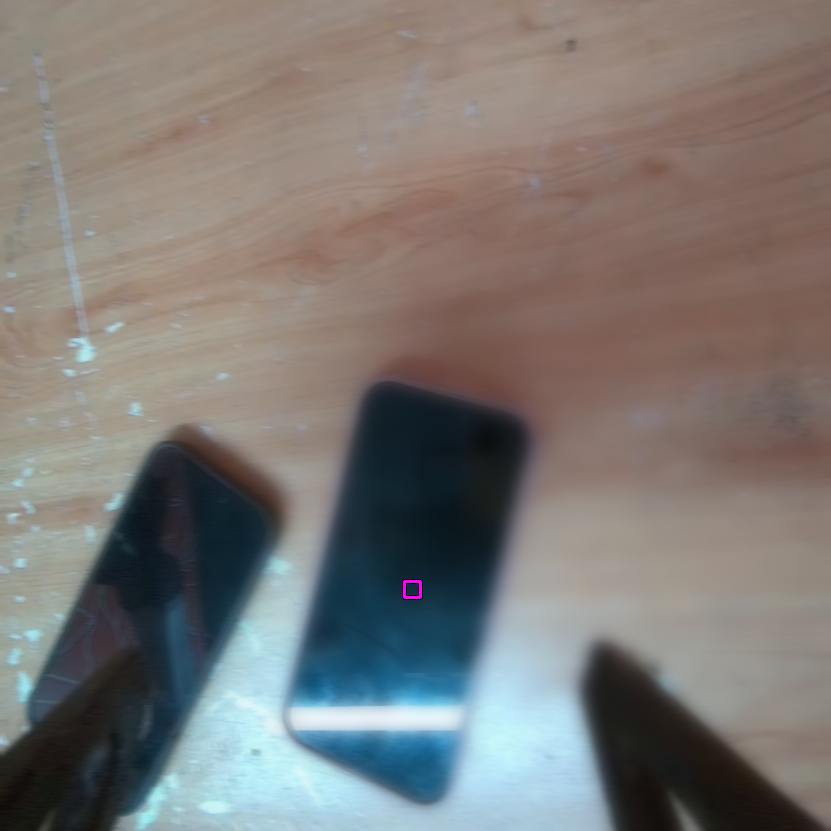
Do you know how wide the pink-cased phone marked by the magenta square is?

7.4 cm.

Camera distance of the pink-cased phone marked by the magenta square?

18.9 cm.

